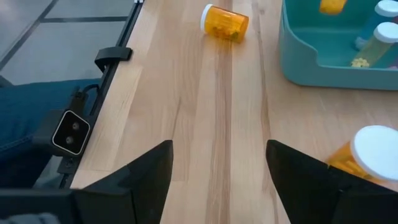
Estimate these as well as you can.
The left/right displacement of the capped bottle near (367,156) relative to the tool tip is 120 mm to the right.
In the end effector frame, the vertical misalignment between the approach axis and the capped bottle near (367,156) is 31 mm down.
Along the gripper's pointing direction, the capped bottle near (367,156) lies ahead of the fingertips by 38 mm.
